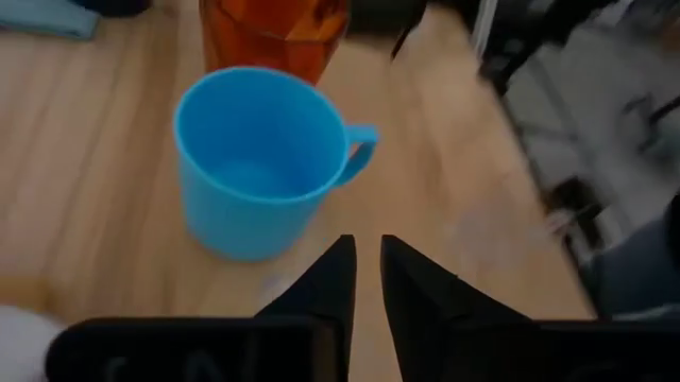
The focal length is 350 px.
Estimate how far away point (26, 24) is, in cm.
30.5
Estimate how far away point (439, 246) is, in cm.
34.8
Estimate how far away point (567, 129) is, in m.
2.221
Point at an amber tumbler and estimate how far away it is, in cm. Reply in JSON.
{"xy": [277, 40], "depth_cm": 18.7}
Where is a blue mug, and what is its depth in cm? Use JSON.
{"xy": [266, 139], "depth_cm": 22.7}
